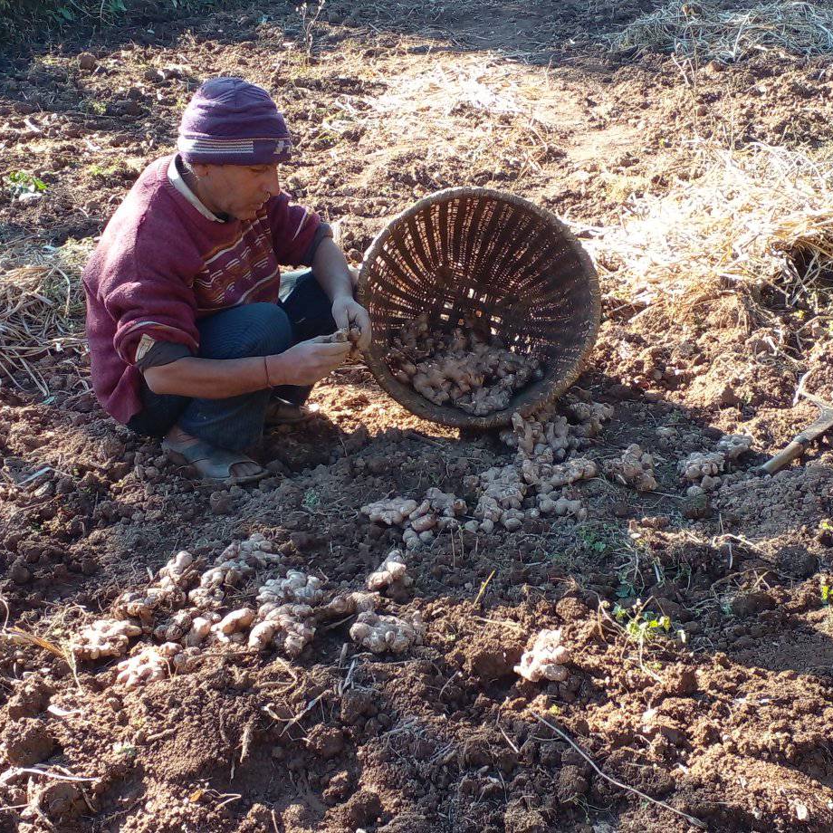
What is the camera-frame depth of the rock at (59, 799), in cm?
254.1
